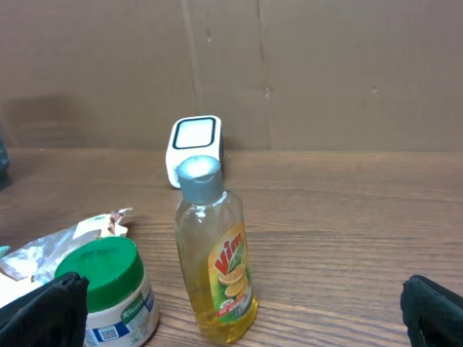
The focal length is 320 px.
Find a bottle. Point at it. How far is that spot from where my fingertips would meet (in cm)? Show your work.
Where the fingertips would meet: at (250, 290), depth ≈ 9.5 cm
Bottle: at (210, 233), depth ≈ 22.4 cm
Ahead = object depth − fingertip depth = 22.4 − 9.5 = 12.9 cm
Right of the fingertips ≈ -2.9 cm
Down from the fingertips ≈ 0.7 cm
Total distance = √(ahead² + right² + down²) = √(12.9² + (-2.9)² + 0.7²) = 13.2 cm
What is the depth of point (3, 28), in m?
0.708
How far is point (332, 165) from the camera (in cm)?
55.6
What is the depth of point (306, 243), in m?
0.379
